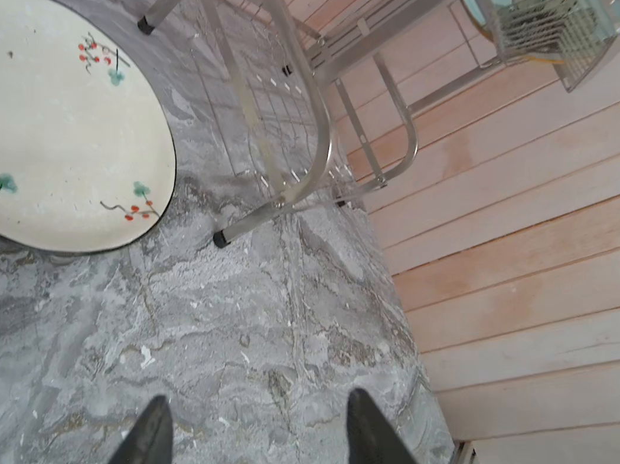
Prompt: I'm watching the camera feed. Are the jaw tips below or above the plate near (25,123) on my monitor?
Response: Below

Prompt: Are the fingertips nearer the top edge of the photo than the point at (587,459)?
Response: Yes

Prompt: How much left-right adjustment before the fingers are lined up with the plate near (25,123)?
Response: Left: 0.156 m

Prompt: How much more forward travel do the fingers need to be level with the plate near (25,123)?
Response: 0.200 m

